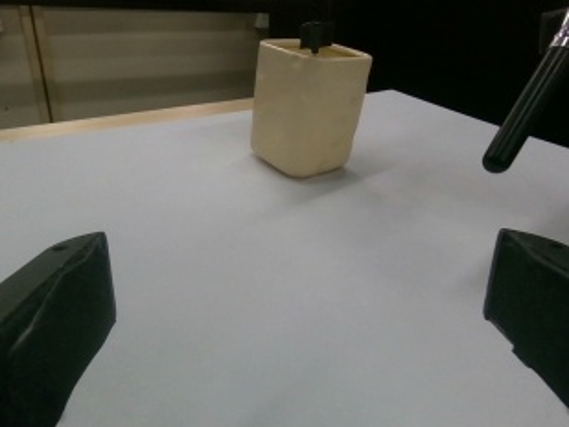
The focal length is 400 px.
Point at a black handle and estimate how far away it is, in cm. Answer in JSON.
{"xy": [557, 65], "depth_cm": 23.1}
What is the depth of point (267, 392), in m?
0.185
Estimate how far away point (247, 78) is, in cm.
188.7
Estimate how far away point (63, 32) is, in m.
1.294
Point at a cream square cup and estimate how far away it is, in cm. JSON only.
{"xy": [310, 87], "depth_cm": 32.0}
